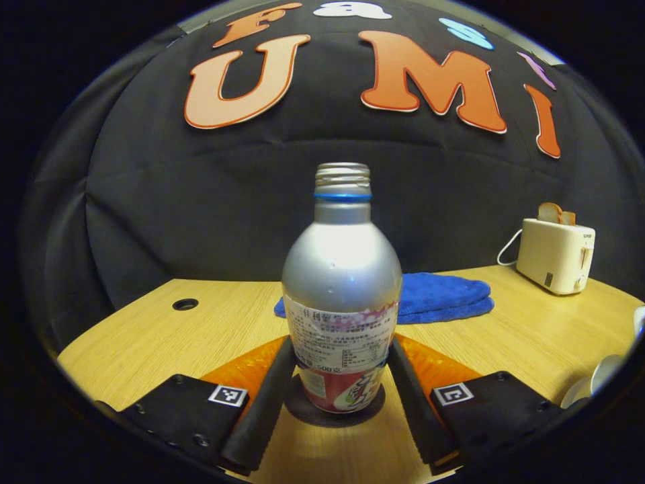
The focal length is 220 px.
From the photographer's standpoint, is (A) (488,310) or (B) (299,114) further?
(B) (299,114)

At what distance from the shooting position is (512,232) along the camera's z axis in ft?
1.348

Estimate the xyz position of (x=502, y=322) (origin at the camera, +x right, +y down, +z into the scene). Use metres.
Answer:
(0.251, 0.128, 0.201)

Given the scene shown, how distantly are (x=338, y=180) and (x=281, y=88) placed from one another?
0.371 metres

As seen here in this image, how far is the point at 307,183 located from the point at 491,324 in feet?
1.263

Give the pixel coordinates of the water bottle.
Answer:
(342, 282)

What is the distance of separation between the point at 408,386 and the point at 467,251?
1.507 feet

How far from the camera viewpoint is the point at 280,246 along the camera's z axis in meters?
0.406

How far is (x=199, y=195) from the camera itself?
1.200 ft

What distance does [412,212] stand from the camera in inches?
14.92

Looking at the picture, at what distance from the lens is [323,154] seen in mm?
341

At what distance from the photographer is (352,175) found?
88 mm

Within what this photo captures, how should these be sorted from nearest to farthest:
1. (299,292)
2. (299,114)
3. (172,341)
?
(299,292)
(172,341)
(299,114)

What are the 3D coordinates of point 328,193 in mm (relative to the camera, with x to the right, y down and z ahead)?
(3, -24, 90)

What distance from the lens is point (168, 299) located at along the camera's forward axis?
327 millimetres

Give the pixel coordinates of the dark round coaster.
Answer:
(303, 407)

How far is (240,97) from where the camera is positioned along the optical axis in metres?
0.305

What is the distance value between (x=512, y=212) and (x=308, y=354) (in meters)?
0.590

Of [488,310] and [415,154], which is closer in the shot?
[488,310]
